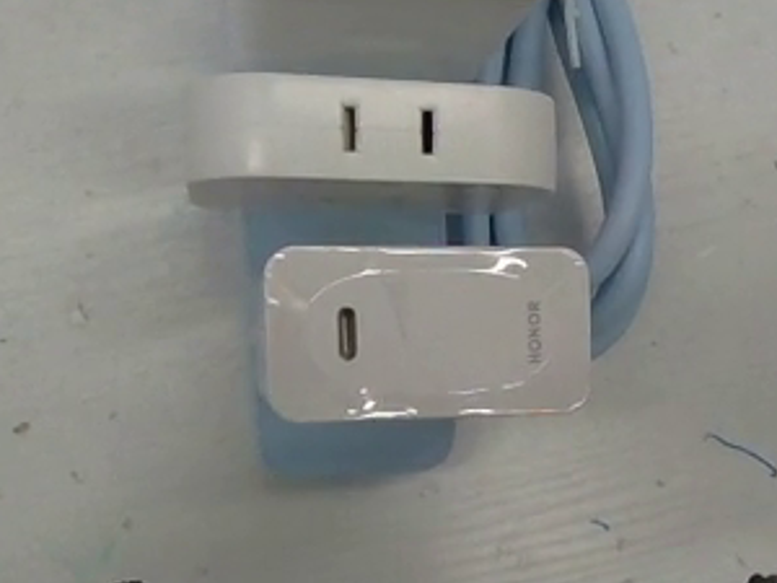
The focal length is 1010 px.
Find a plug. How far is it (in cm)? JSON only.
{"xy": [376, 332], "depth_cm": 16.4}
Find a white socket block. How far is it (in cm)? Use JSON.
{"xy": [273, 136], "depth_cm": 15.8}
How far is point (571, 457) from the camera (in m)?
0.260
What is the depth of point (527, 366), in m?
0.171
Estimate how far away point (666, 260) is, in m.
0.264
